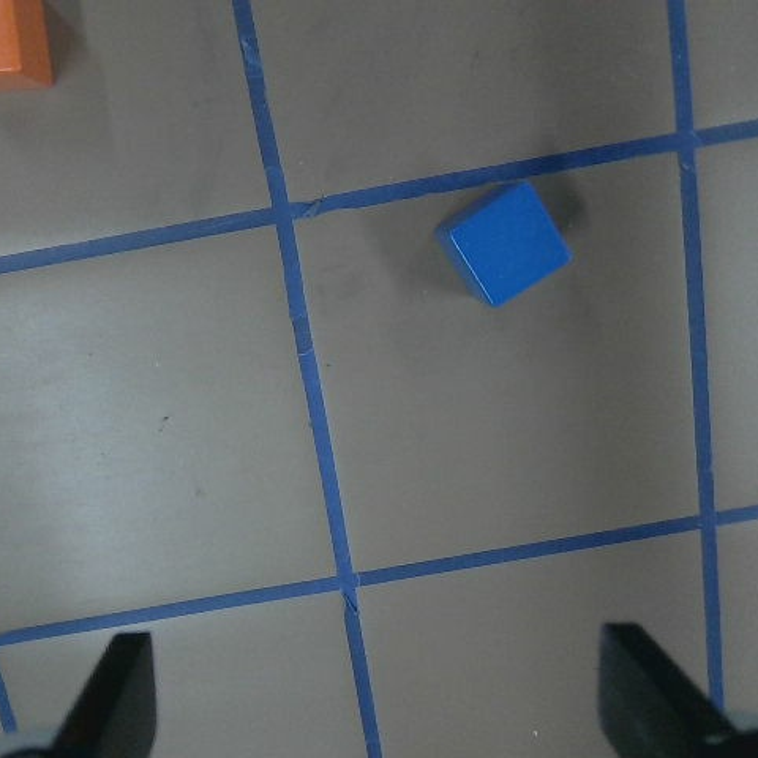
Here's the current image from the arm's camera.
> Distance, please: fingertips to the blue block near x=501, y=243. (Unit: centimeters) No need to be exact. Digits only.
27
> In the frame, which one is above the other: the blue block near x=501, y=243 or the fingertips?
the blue block near x=501, y=243
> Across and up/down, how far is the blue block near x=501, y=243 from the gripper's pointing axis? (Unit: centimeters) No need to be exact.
8 to the right, 10 up
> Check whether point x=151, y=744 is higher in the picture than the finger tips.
no
